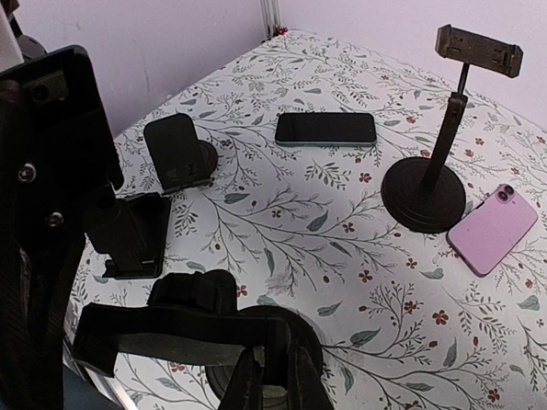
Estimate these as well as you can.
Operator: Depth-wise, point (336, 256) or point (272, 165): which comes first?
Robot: Point (336, 256).
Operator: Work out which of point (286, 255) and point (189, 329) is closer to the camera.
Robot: Point (189, 329).
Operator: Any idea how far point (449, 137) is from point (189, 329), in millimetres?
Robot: Roughly 295 mm.
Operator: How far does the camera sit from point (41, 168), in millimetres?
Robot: Roughly 73 mm.
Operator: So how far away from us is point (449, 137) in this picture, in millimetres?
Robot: Roughly 277 mm.
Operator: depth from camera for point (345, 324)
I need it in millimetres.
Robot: Roughly 289 mm.
